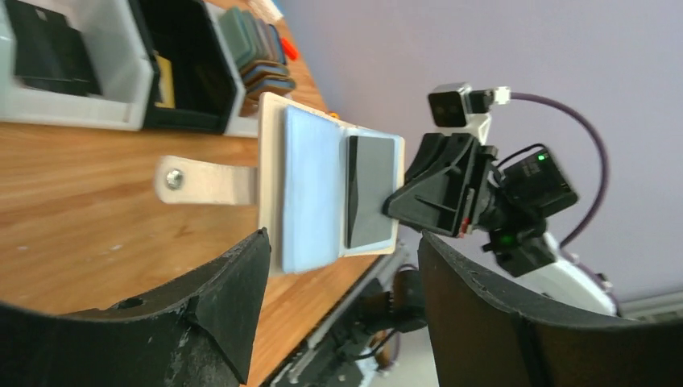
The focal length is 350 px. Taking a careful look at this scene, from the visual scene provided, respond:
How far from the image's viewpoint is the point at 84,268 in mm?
311

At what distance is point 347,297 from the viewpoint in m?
0.62

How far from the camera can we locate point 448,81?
0.76 meters

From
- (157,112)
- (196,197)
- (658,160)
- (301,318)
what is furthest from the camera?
(658,160)

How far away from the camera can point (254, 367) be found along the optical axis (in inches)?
16.33

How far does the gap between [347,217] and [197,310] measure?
0.20 meters

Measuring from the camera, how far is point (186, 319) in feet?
0.22

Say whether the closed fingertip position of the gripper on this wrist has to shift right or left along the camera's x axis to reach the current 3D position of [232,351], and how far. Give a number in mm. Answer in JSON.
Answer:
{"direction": "left", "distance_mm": 30}

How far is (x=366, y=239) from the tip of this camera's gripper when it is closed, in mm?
130

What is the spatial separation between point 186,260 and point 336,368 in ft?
0.93

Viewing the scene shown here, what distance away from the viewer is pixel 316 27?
861 millimetres

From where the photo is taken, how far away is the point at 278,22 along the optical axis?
0.83 meters

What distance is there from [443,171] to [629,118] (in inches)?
22.10

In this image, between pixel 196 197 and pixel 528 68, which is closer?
pixel 196 197

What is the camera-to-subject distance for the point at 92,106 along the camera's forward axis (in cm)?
32.8

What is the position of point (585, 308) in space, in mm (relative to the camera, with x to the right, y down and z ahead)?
(325, 153, 472)

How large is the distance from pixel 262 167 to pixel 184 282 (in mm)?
105

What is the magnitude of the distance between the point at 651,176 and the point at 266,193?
0.77 metres

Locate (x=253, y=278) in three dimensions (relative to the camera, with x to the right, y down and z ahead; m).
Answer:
(-0.031, 0.027, 0.116)

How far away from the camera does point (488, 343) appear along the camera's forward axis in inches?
2.93

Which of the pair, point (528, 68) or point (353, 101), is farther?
point (353, 101)

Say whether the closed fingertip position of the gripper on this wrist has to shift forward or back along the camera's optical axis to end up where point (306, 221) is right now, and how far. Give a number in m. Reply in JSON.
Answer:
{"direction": "forward", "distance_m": 0.063}

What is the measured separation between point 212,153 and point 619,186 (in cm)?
74.7

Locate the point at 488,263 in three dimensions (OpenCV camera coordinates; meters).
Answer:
(0.335, 0.158, 0.827)

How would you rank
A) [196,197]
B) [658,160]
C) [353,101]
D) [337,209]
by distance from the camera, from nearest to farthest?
[196,197]
[337,209]
[658,160]
[353,101]

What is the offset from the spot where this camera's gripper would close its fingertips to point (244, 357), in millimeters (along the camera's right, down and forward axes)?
(-31, 32, -42)

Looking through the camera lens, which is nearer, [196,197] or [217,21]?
[196,197]
